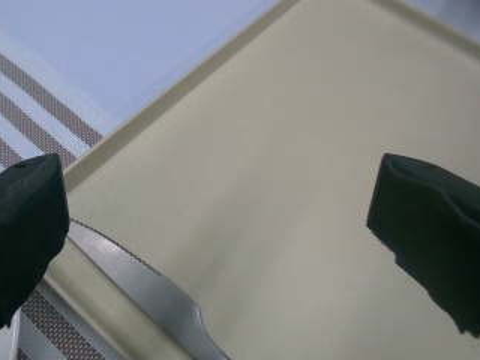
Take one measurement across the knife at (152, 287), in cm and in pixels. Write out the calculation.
Physical size ≈ 2.0 cm
Endpoints: (137, 303), (163, 276)
Size in pixels = √((163 − 137)² + (303 − 276)²) = 37 px
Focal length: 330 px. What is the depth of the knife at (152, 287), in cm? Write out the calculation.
Distance = focal length × physical size / size in pixels = 330 × 2.0 / 37 = 17.8 cm
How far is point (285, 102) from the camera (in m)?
0.254
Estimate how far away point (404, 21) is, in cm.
30.8
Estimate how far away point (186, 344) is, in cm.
16.7
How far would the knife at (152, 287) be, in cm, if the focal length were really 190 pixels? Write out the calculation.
Distance = focal length × physical size / size in pixels = 190 × 2.0 / 37 = 10.3 cm
